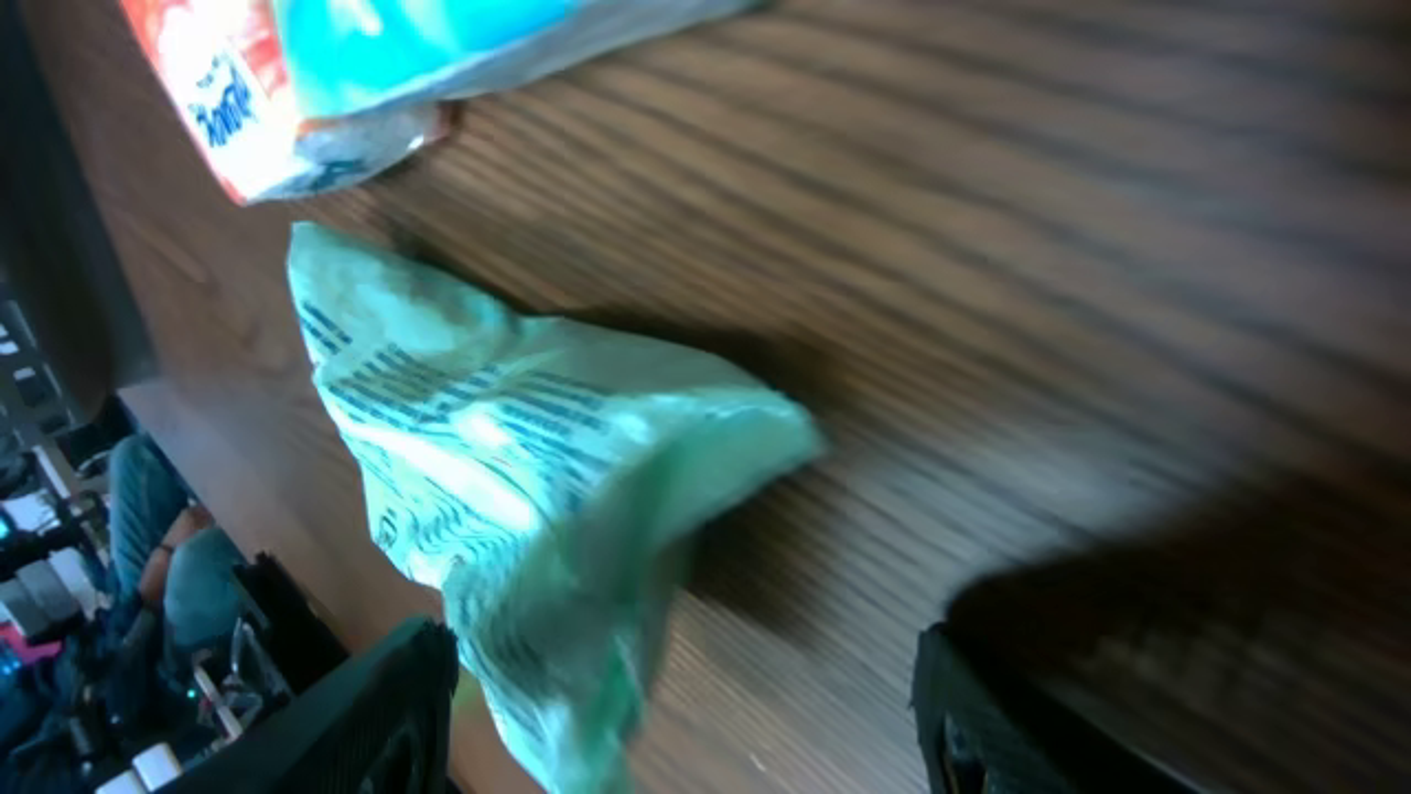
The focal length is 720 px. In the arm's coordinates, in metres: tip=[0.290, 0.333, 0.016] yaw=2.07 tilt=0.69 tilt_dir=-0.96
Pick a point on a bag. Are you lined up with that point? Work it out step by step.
Bag: at (556, 437)
Going straight down, the gripper lands at: (797, 561)
Gap right in the picture ≈ -0.018 m
Gap up in the picture ≈ 0.029 m
Picture right, in the arm's axes = (cos(yaw), sin(yaw)) = (cos(2.07), sin(2.07)) = (-0.479, 0.878)
Picture up, in the arm's axes = (-sin(yaw), cos(yaw)) = (-0.878, -0.479)
Move = gap right · picture right + gap up · picture up = -0.018 · (-0.479, 0.878) + 0.029 · (-0.878, -0.479) = (-0.017, -0.030) m
Goal = tip + move = (0.290, 0.333) + (-0.017, -0.030) = (0.273, 0.303) m
Length of the move = √((-0.017)² + (-0.030)²) = 0.034 m
Lined up (within 0.02 m)? 0.034 ≥ 0.02, so no
